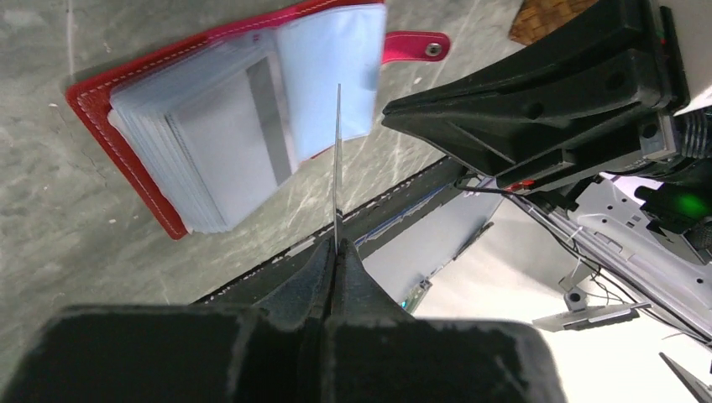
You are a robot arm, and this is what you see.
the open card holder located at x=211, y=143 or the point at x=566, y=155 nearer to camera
the open card holder located at x=211, y=143

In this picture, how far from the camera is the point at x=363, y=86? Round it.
about 22 centimeters

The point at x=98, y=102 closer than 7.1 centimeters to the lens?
no

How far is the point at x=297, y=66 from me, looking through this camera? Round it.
about 19 centimeters

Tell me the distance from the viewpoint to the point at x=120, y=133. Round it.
about 15 centimeters

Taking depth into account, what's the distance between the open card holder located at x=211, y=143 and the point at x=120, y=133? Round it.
about 3 centimeters

